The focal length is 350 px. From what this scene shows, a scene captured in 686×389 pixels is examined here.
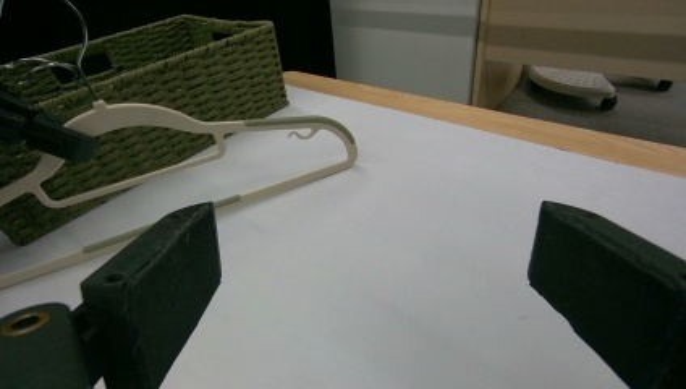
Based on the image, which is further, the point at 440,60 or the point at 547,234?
the point at 440,60

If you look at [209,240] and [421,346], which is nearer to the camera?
[209,240]

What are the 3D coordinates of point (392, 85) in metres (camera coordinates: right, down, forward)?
(0.241, -0.525, 1.696)

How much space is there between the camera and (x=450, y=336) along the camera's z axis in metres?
0.228

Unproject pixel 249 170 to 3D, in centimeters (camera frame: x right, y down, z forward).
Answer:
(-10.9, -2.7, 41.4)

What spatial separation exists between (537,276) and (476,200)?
247 mm

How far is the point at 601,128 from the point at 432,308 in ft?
5.316

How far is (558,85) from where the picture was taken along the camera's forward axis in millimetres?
1602

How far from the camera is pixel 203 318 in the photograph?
0.855ft

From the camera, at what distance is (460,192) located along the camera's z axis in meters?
0.338

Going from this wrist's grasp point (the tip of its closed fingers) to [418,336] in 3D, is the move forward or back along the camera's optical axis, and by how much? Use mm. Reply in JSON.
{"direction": "forward", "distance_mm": 118}

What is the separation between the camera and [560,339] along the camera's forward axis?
0.216 metres

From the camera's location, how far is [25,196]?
34.1cm

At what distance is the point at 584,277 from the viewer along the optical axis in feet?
0.252

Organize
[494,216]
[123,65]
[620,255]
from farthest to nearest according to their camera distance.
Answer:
[123,65]
[494,216]
[620,255]

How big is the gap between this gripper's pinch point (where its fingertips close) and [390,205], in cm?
22.8

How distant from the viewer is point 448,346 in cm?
22.3

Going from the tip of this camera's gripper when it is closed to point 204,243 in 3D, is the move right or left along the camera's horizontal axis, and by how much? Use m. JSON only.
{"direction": "left", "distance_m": 0.043}

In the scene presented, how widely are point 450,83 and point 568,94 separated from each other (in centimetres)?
57.4

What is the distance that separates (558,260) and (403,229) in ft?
0.741

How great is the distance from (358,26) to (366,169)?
4.785ft

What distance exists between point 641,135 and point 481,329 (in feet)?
5.339

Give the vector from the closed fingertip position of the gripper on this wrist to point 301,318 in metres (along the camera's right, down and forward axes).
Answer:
(-0.038, 0.082, 0.139)

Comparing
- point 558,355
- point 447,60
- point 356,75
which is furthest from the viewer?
point 356,75

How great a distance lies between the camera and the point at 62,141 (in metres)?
0.265

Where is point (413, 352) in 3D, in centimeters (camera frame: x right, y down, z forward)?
(4.5, 10.0, 22.2)

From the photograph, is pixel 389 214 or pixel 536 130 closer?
pixel 389 214
